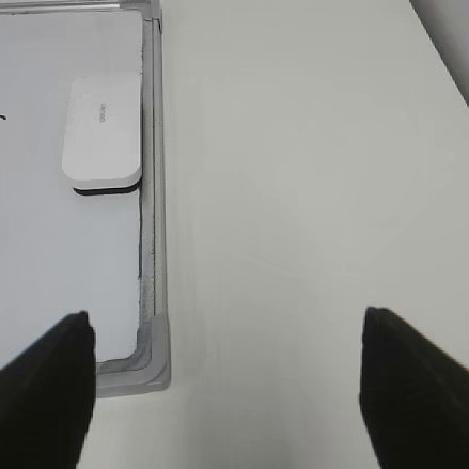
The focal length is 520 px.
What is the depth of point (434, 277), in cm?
38.1
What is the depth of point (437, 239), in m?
0.402
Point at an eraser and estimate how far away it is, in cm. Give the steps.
Position in the image: (104, 130)
Edge pixels: (65, 131), (141, 131)
Size in pixels = 141 − 65 = 76 px
Physical size ≈ 6.5 cm
Depth = focal length × physical size / size in pixels = 520 × 6.5 / 76 = 44.5 cm
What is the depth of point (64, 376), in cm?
9.9
